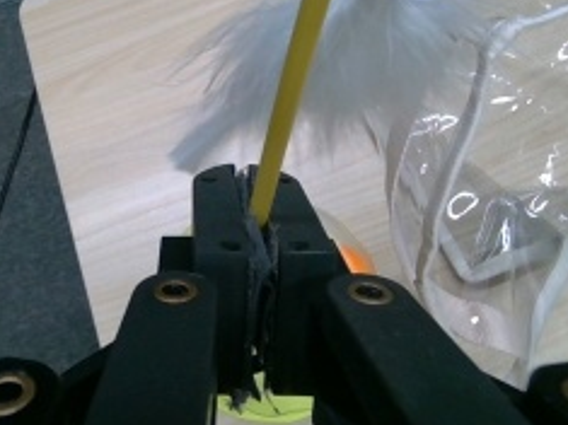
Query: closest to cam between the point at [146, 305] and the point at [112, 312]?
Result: The point at [146, 305]
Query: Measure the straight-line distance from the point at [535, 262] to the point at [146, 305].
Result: 34.1cm
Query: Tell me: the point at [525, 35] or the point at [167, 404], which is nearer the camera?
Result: The point at [167, 404]
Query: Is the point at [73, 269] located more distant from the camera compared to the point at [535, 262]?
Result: Yes
